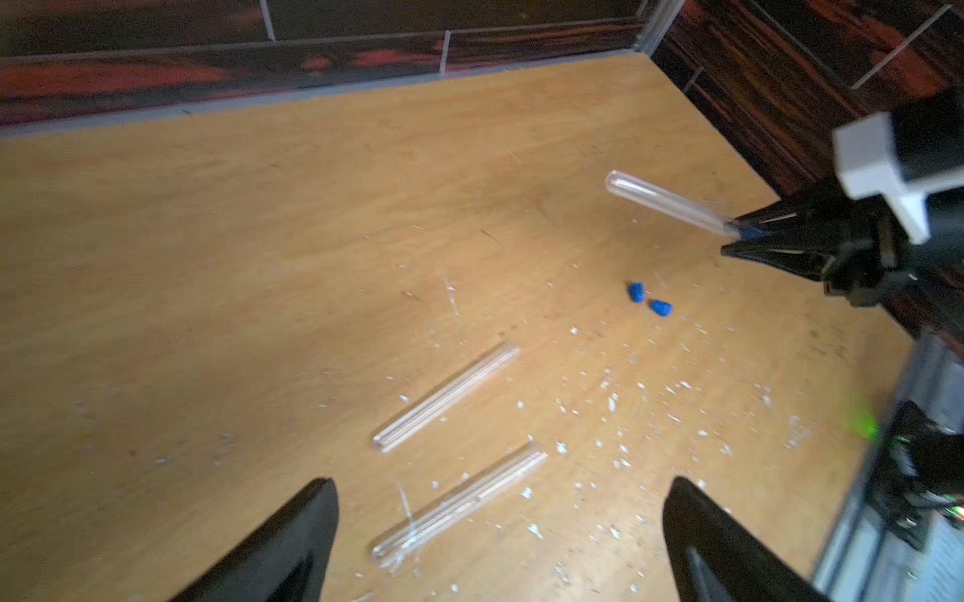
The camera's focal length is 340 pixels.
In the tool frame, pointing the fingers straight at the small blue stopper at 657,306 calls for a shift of 0.202m to the right and 0.102m down.
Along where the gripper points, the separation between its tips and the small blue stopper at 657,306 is 0.308m.
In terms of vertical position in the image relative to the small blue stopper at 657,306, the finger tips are further down.
